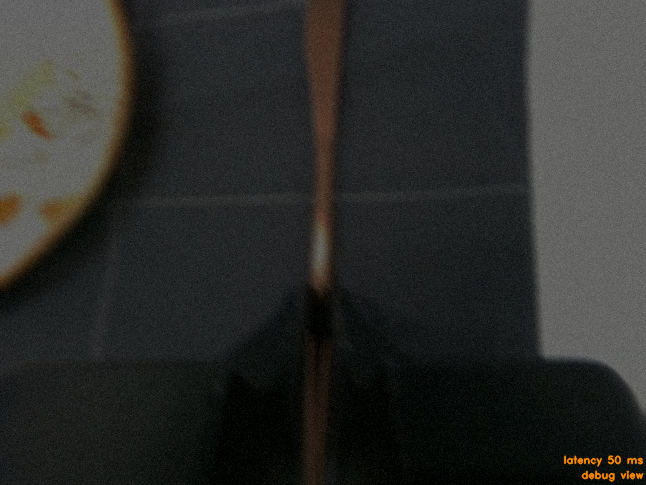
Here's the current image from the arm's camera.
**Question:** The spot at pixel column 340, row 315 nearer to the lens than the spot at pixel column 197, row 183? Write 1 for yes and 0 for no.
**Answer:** 1

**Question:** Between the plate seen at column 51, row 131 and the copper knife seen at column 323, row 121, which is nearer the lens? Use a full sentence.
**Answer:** Comparing the copper knife seen at column 323, row 121 with the plate seen at column 51, row 131, the nearer to the camera is the copper knife.

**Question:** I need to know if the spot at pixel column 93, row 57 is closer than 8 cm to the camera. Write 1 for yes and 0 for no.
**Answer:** 0

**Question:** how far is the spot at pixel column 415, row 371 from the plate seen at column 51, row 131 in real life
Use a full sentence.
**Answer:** Measured point to point, the plate seen at column 51, row 131 and the spot at pixel column 415, row 371 are 20.4 cm apart.

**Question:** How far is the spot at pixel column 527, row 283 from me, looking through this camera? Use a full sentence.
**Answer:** From the viewpoint of this photo, the spot at pixel column 527, row 283 is 13.3 cm away.

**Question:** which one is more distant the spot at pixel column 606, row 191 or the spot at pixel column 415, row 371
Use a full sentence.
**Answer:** Between the spot at pixel column 606, row 191 and the spot at pixel column 415, row 371, the more distant from the lens is the spot at pixel column 606, row 191.

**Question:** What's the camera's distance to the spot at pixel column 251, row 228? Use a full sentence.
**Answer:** The z-distance from the camera to the spot at pixel column 251, row 228 is 15.9 cm.

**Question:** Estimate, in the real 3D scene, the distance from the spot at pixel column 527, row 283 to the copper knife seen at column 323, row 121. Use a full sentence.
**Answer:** The 3D distance between the spot at pixel column 527, row 283 and the copper knife seen at column 323, row 121 comes to 9.4 cm.

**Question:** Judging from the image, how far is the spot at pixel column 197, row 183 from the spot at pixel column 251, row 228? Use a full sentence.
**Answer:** The distance of the spot at pixel column 197, row 183 from the spot at pixel column 251, row 228 is about 3.2 cm.

